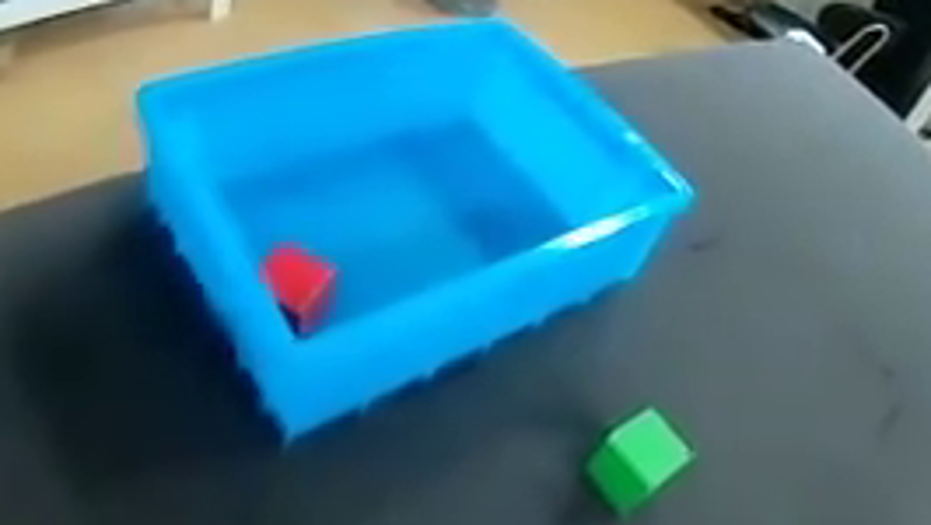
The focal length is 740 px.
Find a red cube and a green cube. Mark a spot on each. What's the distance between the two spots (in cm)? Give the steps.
Red cube: at (299, 288), depth ≈ 30.0 cm
Green cube: at (642, 460), depth ≈ 30.3 cm
Offset across the image ≈ 16.1 cm
Depth offset = 30.3 - 30.0 = 0.3 cm
Total distance = sqrt(offset across the image^2 + depth offset^2) = sqrt(16.1^2 + 0.3^2) = 16.1 cm
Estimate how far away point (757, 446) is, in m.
0.36
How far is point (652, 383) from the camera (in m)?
0.37
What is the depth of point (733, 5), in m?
2.69
